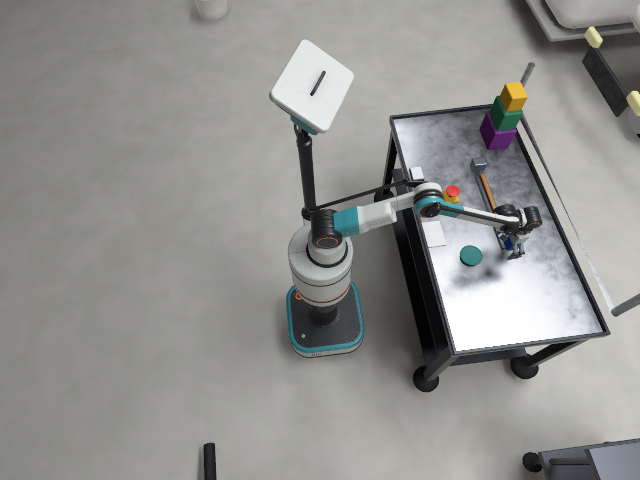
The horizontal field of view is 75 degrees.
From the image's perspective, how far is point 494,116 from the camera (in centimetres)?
219.5

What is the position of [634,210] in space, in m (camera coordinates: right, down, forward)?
(2.326, -0.218, 3.108)

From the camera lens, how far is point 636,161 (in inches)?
130.59

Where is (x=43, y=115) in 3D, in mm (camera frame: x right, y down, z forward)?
(-2493, -1123, 3789)

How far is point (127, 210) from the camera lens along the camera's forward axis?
10.721ft

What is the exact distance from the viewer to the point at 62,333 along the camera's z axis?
9.238 feet

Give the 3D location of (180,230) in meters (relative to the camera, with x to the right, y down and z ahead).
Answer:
(-1.051, -0.072, 3.165)

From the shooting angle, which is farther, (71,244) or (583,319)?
(71,244)

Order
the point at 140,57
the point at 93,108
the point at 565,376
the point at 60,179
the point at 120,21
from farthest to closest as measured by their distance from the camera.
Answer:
the point at 120,21 → the point at 140,57 → the point at 93,108 → the point at 60,179 → the point at 565,376

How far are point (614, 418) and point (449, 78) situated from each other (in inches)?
114.80

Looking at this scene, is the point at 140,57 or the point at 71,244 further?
the point at 140,57

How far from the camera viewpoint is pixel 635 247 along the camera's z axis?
2.97m

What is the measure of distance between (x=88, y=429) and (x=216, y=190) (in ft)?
5.97

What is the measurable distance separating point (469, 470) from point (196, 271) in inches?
83.59

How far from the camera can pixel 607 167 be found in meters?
3.30

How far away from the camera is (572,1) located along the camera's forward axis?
336.4 centimetres

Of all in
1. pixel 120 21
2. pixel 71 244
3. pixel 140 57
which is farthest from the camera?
pixel 120 21

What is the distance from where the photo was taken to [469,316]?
187.3 centimetres

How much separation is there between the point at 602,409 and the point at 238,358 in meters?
2.21

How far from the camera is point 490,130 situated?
7.341ft

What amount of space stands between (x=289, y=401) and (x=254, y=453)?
0.34 metres

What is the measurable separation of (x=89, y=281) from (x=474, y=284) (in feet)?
8.46

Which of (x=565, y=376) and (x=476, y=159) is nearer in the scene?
(x=476, y=159)
